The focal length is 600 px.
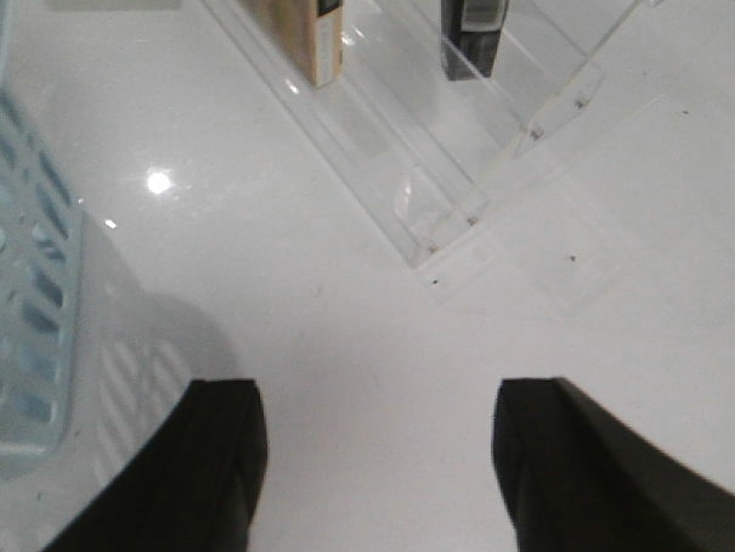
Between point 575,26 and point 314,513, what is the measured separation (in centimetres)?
38.1

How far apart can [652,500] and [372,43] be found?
1.329 ft

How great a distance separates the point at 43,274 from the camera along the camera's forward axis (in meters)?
0.295

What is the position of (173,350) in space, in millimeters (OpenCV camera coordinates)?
(-112, 43, 347)

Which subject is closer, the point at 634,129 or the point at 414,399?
the point at 414,399

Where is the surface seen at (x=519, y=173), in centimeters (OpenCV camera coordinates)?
(10.1, -6.8, 39.8)

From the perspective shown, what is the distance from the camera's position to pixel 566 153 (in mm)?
405

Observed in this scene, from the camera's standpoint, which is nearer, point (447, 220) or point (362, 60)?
point (447, 220)

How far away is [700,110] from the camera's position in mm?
423

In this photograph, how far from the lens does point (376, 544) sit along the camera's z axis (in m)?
0.317

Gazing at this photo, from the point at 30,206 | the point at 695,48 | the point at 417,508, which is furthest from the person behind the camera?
the point at 695,48

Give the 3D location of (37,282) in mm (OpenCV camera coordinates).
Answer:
(-158, 3, 287)

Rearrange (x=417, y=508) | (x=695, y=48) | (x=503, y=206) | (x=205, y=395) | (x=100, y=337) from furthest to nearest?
(x=695, y=48) → (x=503, y=206) → (x=100, y=337) → (x=417, y=508) → (x=205, y=395)

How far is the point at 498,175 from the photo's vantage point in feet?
1.301

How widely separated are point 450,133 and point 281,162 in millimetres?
116

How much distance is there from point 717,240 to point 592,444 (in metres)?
0.356

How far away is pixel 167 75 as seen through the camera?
412 millimetres

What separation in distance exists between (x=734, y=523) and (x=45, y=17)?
49.4 cm

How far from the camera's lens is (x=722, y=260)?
38.3 cm

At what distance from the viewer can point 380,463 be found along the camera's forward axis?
331mm

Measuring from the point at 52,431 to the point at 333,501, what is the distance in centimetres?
14.8

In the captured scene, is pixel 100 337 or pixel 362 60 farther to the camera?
pixel 362 60

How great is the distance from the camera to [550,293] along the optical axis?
0.369 metres
